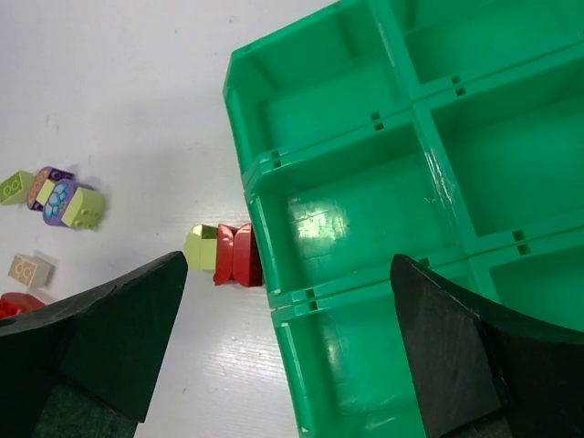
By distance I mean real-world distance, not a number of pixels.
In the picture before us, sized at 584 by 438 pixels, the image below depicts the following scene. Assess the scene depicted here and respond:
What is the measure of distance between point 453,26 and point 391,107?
5.80 inches

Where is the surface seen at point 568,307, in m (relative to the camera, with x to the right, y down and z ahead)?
(0.216, 0.073, 0.284)

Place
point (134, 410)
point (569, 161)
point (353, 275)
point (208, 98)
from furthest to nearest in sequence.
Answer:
point (208, 98), point (569, 161), point (353, 275), point (134, 410)

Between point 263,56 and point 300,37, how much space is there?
39mm

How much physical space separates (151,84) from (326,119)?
9.91 inches

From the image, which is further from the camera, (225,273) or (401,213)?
(225,273)

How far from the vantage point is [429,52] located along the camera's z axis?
0.352 meters

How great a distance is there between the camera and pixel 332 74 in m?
0.375

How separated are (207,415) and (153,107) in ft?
1.221

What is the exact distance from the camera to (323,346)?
0.338 m

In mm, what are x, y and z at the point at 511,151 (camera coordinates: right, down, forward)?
(187, -58, 314)

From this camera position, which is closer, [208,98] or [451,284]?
[451,284]

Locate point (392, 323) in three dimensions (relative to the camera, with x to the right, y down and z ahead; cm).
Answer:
(8.4, 9.6, 32.2)

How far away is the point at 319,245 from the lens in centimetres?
35.8

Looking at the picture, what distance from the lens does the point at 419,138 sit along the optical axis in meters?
0.267

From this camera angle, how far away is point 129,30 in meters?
0.495

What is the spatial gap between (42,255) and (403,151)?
488 mm

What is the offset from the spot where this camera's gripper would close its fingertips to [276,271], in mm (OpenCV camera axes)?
(-15, 31, 176)

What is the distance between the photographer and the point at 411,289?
0.396 ft

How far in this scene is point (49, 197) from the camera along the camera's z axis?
0.452 metres

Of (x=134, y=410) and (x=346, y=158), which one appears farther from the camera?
(x=346, y=158)

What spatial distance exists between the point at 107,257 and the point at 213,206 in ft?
0.530

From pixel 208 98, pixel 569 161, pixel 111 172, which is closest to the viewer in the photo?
pixel 569 161

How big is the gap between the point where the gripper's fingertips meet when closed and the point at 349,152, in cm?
17.6

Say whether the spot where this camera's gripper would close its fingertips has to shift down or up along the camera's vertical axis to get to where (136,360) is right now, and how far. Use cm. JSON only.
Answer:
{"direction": "down", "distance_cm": 2.5}

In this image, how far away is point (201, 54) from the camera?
44.8 centimetres

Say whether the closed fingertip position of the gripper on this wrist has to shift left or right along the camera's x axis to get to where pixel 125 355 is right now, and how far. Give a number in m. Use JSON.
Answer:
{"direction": "left", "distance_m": 0.044}
